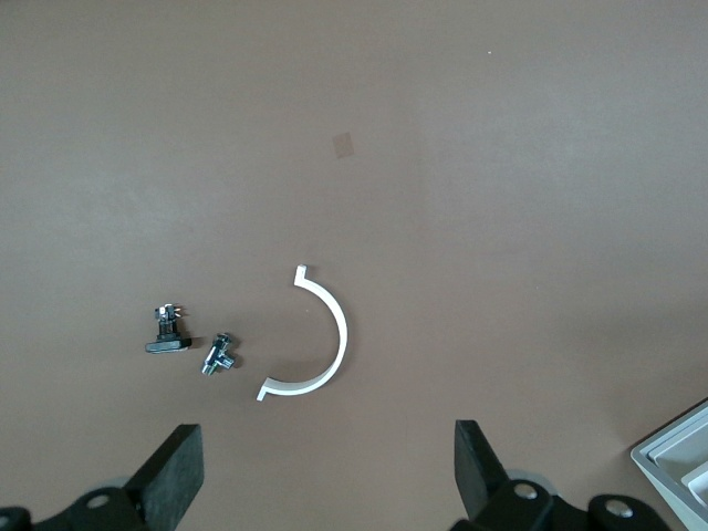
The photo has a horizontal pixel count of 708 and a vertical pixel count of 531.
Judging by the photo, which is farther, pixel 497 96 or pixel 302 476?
pixel 302 476

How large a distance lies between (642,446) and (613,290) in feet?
0.701

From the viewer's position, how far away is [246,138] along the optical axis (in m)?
0.562

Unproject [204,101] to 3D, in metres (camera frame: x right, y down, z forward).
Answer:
(-0.201, -0.222, 0.560)

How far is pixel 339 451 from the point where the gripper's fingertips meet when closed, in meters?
0.477

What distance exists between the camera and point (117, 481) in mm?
628

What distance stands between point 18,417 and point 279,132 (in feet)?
1.860

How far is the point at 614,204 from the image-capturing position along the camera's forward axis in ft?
1.771

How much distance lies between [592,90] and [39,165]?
0.735m

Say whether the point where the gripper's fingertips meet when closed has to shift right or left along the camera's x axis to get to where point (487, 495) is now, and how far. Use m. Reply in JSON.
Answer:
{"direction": "right", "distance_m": 0.045}

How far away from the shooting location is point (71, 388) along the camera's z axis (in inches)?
24.29

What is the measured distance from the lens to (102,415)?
24.34 inches

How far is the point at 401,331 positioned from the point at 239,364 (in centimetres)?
22.9

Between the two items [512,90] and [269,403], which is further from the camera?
[269,403]

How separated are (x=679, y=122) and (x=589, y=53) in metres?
0.140

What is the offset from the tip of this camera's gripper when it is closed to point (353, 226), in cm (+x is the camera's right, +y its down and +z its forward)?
(0.5, -12.0, 40.0)

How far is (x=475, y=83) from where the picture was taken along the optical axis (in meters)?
0.535

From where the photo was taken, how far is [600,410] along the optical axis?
569mm

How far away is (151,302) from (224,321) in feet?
0.351

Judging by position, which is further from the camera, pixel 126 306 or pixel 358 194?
pixel 126 306

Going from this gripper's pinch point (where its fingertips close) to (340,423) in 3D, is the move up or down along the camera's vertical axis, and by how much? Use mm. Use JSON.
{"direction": "down", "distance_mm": 150}

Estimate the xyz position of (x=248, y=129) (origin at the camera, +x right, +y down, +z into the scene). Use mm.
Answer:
(-143, -184, 560)

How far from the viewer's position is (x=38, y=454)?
24.88 inches

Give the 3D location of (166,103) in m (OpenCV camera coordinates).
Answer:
(-0.253, -0.221, 0.564)

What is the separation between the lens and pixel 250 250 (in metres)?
0.577
